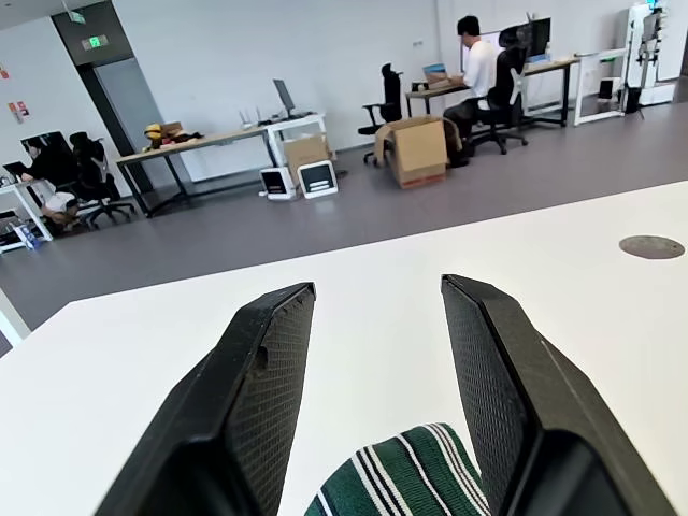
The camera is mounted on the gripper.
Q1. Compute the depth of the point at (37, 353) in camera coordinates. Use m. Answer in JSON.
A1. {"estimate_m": 0.480}

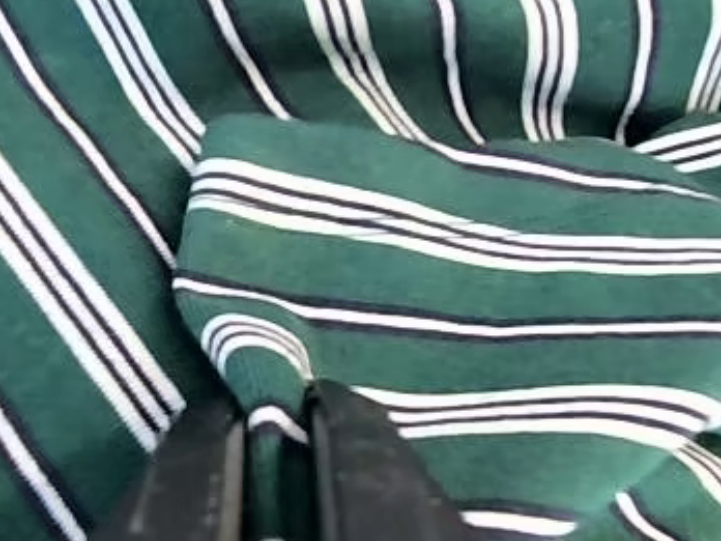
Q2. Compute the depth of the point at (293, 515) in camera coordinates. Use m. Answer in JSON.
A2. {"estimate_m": 0.078}

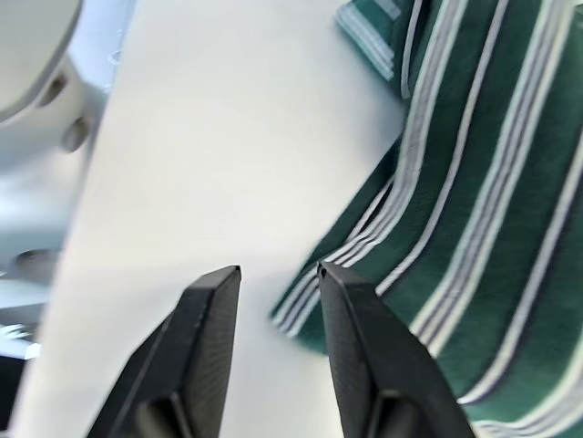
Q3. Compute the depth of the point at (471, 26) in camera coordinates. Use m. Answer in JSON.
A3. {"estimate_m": 0.129}

